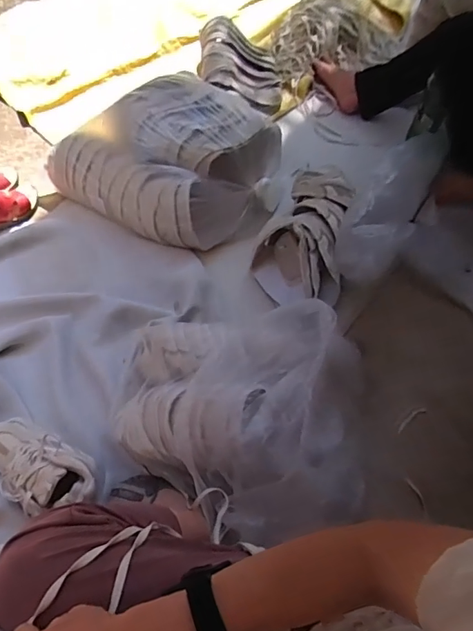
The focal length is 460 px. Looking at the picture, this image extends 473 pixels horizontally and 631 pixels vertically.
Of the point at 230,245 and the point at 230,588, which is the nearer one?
the point at 230,588

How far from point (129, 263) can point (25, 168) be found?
1.541 ft

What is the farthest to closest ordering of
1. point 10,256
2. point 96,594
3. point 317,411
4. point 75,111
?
1. point 75,111
2. point 10,256
3. point 317,411
4. point 96,594

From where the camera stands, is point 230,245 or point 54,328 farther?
point 230,245

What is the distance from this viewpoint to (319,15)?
159.9 cm

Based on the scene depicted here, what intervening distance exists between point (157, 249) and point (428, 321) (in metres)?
0.659

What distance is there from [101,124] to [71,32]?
2.843 feet

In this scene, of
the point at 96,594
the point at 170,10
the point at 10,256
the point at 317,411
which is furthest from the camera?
the point at 170,10

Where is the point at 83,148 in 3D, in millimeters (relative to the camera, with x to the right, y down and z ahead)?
(-371, -398, 1153)

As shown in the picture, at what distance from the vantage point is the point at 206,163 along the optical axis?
1113mm

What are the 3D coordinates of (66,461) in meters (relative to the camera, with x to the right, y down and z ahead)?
(-0.296, 0.254, 0.769)

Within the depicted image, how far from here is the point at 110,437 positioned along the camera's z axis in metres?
0.880

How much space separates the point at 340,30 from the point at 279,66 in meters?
0.253

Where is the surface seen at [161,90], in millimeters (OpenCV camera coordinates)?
(-177, -522, 1139)

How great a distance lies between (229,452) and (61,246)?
2.362ft

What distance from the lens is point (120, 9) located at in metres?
1.871

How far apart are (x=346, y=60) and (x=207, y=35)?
1.565ft

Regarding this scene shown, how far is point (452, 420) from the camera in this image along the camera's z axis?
1.031 m

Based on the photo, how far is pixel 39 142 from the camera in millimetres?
1395

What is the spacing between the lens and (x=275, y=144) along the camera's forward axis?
1.231 m

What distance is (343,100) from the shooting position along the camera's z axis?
1.525 meters

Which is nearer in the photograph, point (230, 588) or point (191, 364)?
point (230, 588)

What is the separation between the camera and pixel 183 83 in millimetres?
1174
